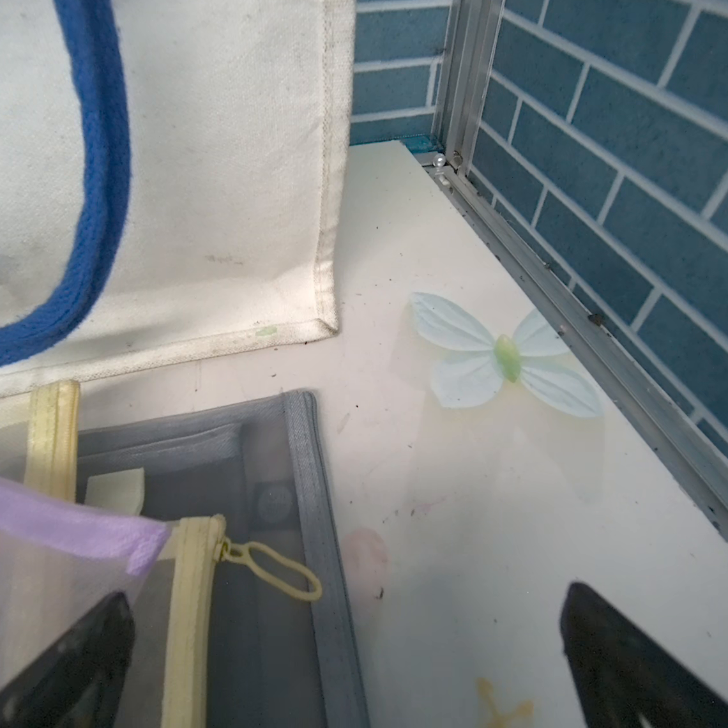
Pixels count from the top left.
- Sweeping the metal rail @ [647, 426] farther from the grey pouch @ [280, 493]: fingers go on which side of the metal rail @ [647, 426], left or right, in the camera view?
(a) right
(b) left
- (b) left
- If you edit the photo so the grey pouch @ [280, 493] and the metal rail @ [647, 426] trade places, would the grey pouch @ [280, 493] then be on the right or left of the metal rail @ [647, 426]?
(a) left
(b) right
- (b) right
